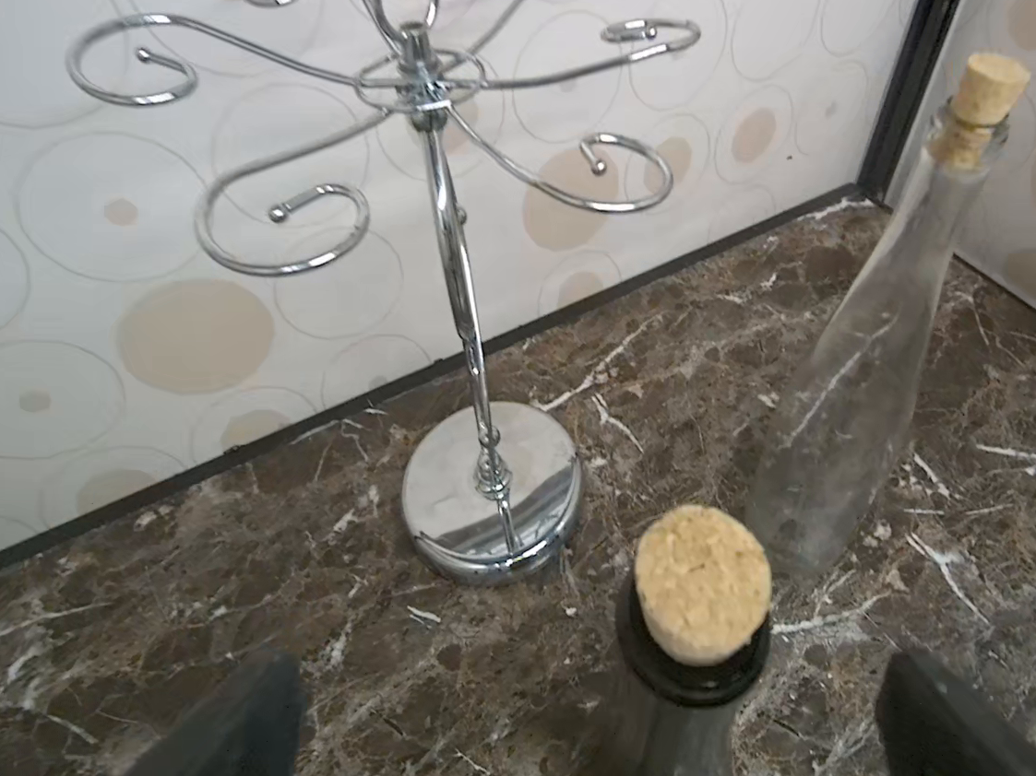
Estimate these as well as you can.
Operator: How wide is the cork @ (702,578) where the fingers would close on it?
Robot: 2.2cm, roughly.
